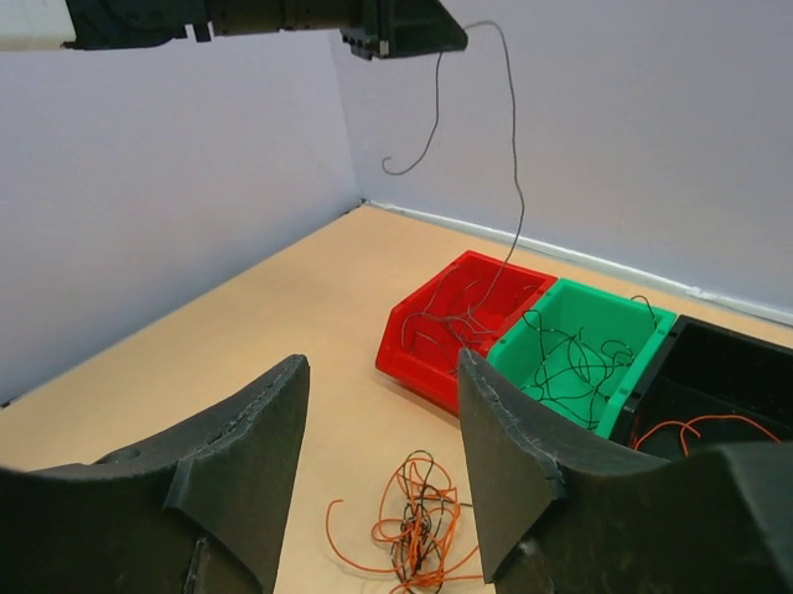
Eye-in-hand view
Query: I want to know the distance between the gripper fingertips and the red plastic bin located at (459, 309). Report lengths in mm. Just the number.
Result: 449
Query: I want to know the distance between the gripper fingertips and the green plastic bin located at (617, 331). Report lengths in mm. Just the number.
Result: 417
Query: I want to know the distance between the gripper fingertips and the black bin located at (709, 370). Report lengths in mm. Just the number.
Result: 428
